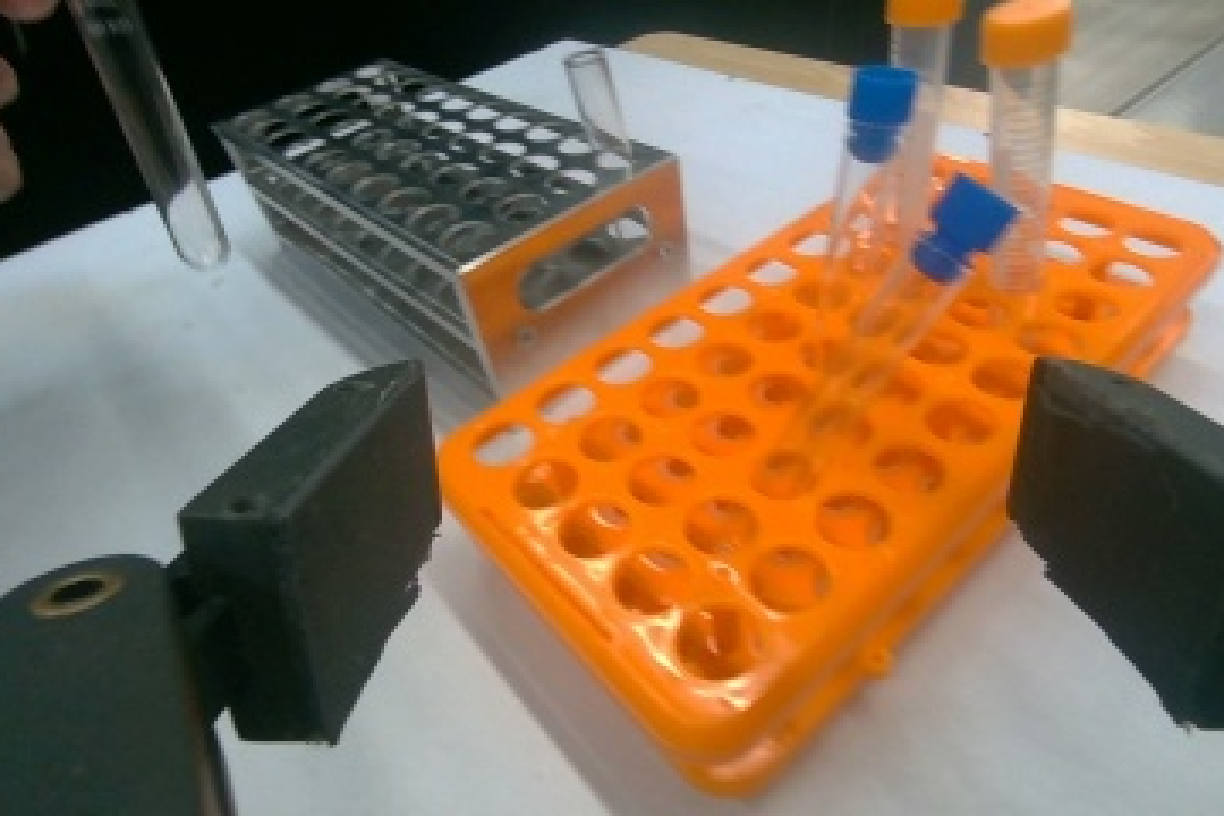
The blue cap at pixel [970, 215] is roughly 0.013 metres across.
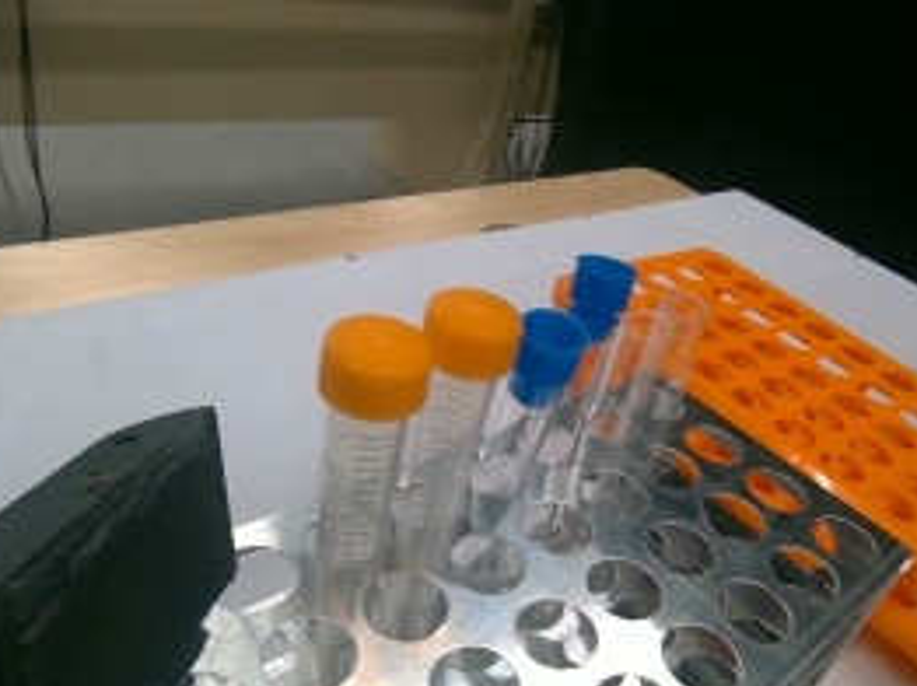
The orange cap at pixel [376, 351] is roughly 0.019 metres across.
